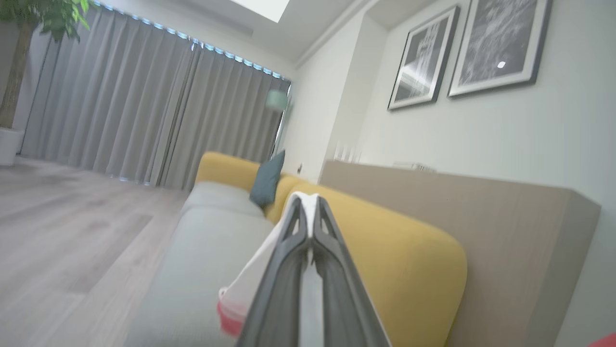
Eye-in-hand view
How far does the wood floor at pixel column 63, row 226 lie from the point of view of this shot? No need to be exact.
139cm

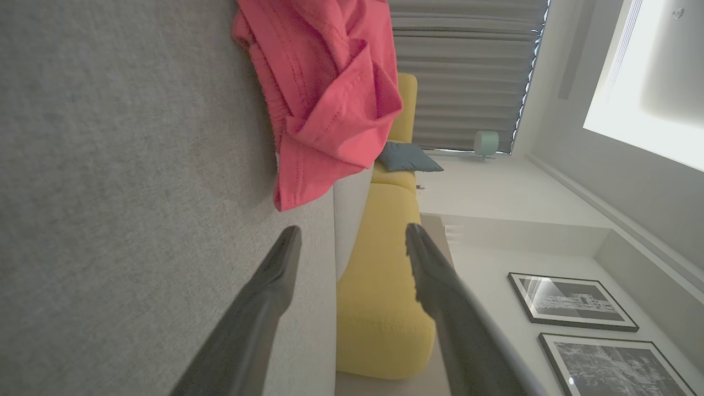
How far does the garment at pixel column 330, row 99 lie from the point of view of this shot? No need to be exact.
15cm

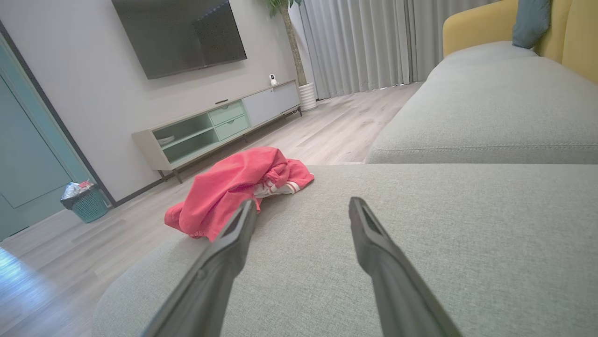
How far does the garment at pixel column 233, row 187 lie from the point of view of this shot? No need to be exact.
33cm

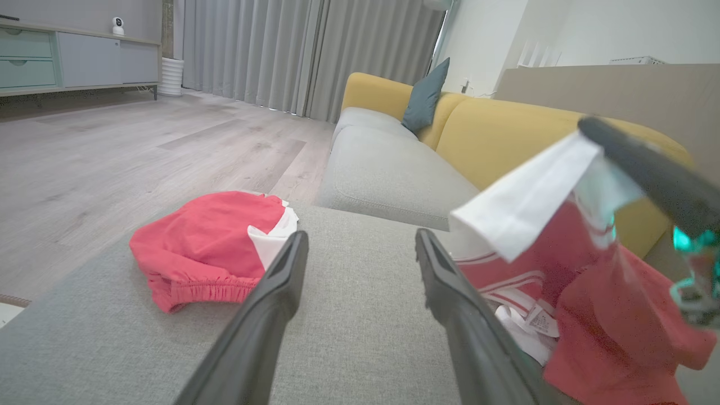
How far does the point at column 228, row 96 lie from the point of view of this shot? No need to be exact.
351cm

